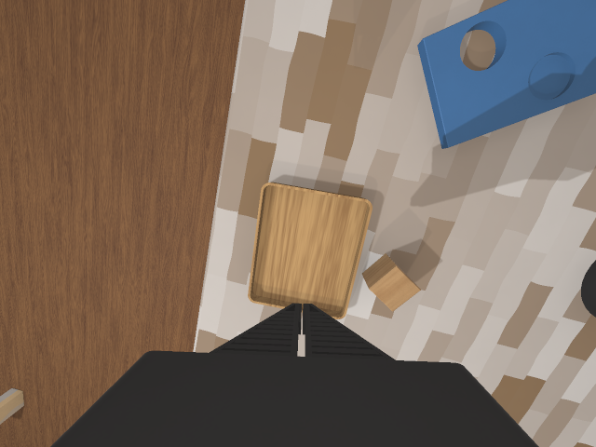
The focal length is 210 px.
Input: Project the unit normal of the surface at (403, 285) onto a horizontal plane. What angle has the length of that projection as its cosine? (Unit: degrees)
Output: 90
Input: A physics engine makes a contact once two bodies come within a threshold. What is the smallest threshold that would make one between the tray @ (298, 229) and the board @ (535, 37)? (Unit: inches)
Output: 3.0
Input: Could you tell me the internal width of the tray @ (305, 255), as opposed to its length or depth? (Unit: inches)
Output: 3.9
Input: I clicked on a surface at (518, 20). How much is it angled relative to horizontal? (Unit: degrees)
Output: 0
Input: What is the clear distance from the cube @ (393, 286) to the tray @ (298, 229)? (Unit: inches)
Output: 0.3
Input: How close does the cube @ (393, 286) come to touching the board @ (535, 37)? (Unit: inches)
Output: 4.2
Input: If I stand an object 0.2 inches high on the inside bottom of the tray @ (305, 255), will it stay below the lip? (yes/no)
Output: Yes
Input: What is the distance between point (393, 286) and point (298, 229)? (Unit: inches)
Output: 3.9
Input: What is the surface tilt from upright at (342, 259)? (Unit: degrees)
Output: 90
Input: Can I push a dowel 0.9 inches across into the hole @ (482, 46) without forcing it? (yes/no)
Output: Yes
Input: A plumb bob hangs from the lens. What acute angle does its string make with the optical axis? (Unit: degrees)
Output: 14
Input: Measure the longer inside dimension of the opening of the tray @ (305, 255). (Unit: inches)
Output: 4.8
